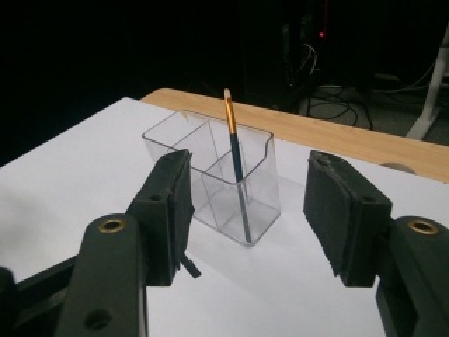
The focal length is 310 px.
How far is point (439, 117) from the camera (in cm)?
155.4
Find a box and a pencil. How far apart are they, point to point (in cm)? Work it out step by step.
Box: at (237, 205), depth: about 26.7 cm
Pencil: at (235, 149), depth: about 29.3 cm
Gap in the image plane: about 5.1 cm
Depth gap = 29.3 - 26.7 = 2.6 cm
Distance = sqrt(gap in the image plane^2 + depth gap^2) = sqrt(5.1^2 + 2.6^2) = 5.7 cm
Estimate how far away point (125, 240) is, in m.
0.065
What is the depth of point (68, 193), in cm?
43.7
